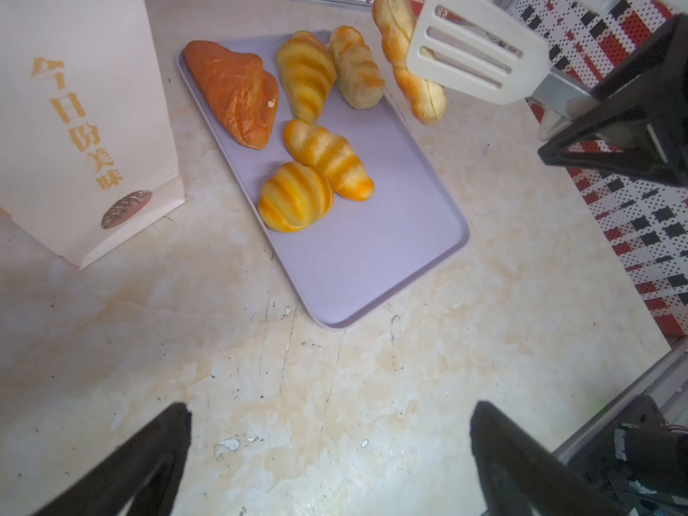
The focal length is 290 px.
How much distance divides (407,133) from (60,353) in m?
0.464

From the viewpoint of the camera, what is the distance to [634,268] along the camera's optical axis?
0.593 metres

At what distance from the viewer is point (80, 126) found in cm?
15.6

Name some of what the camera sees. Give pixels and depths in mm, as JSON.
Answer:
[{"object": "fake bread", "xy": [304, 197], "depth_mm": 298}]

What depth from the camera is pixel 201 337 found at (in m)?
0.264

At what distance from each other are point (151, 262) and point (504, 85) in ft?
1.041

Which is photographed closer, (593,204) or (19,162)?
(19,162)

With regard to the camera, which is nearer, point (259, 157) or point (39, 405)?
point (39, 405)

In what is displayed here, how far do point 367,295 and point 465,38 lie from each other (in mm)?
233

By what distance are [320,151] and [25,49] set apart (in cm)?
25.4

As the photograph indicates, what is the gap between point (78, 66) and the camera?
0.136m

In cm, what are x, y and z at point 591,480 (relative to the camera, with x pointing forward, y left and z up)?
(35.6, -28.8, -24.3)

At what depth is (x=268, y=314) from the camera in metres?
0.293

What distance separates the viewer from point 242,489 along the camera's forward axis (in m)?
0.239

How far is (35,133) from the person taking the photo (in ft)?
0.462

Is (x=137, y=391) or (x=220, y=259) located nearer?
(x=137, y=391)

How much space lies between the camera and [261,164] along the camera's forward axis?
0.343m

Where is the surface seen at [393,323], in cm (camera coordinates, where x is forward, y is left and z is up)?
(34.1, -5.6, -7.0)
